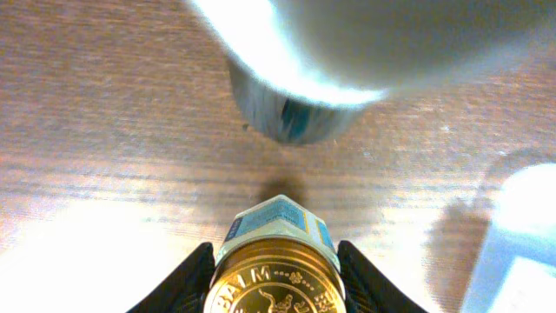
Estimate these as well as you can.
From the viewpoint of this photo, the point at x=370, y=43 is 11.1 cm away.
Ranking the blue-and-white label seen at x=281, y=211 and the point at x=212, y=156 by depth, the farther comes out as the point at x=212, y=156.
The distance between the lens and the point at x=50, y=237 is 13.9 cm.
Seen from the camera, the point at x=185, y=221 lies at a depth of 13.5 cm.
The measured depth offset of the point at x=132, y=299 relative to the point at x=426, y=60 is 2.9 cm.
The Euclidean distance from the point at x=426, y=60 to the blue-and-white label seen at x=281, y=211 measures 8.5 cm.
